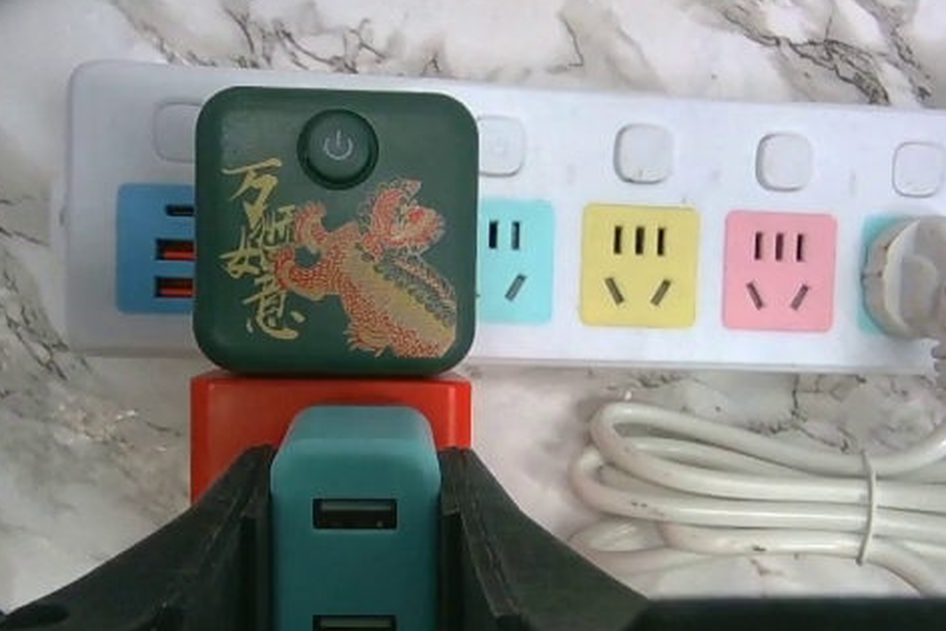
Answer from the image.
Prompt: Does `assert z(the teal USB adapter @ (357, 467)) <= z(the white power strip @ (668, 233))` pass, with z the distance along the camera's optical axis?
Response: yes

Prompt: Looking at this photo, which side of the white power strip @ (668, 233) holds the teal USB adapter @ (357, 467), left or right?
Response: left

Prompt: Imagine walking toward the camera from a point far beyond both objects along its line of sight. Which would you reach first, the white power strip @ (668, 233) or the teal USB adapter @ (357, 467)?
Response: the white power strip

